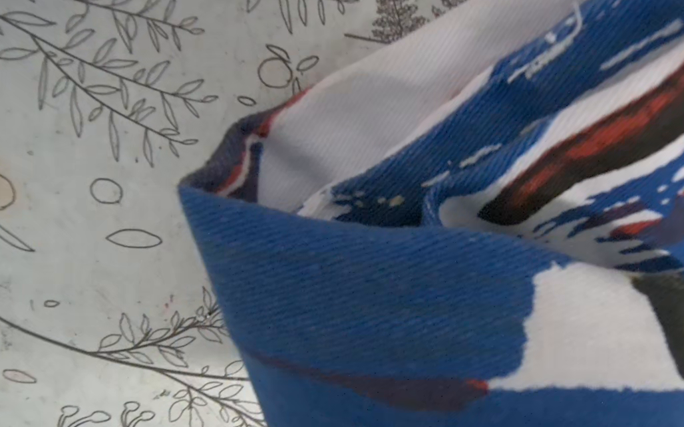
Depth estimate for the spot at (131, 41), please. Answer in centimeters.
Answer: 10.8 cm
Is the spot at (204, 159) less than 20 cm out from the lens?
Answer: yes
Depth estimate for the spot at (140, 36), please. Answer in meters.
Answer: 0.107 m
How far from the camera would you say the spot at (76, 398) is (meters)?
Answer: 0.126 m
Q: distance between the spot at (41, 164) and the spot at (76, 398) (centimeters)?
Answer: 5.3 cm
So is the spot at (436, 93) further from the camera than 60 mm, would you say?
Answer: yes
